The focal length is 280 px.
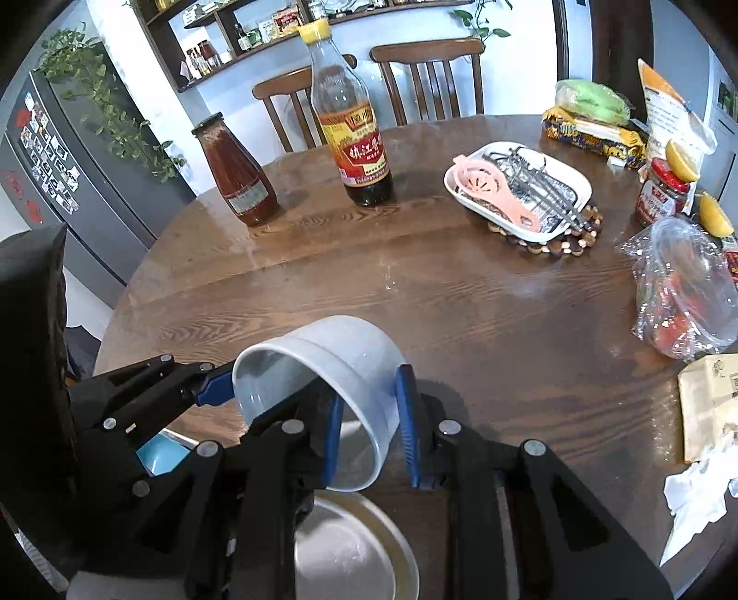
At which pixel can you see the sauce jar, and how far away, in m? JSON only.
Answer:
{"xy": [238, 171], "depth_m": 0.334}

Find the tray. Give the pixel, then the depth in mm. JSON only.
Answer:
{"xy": [521, 189], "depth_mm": 259}

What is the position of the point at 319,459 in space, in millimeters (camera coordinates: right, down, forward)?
(-14, 44, 71)

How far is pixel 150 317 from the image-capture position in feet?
1.204

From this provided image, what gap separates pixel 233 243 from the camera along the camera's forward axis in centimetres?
40.0

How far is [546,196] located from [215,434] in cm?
41.9

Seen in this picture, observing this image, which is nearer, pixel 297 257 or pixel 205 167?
pixel 297 257

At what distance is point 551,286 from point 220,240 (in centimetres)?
47.0

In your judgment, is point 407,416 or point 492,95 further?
point 492,95

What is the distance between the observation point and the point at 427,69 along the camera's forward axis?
807 mm

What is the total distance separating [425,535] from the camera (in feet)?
0.495

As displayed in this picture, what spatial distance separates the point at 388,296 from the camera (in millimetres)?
273

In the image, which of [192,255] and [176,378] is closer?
[176,378]

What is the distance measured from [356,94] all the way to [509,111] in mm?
1268

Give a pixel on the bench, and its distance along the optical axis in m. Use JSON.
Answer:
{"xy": [461, 300], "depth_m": 0.251}

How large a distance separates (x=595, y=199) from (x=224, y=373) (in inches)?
17.55

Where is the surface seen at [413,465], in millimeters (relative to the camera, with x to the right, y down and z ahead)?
(12, 46, 71)

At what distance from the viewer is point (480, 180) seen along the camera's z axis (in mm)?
265

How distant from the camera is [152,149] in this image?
0.897 meters

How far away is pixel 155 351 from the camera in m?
0.319

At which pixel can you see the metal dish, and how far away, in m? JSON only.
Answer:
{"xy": [351, 545], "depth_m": 0.152}
